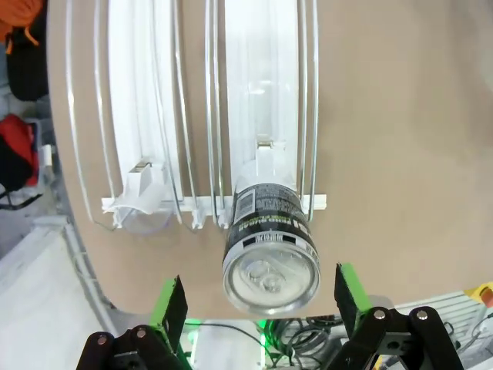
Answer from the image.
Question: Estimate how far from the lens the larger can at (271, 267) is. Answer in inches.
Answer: ~5.7 inches.

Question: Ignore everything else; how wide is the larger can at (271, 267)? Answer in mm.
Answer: ~49 millimetres.

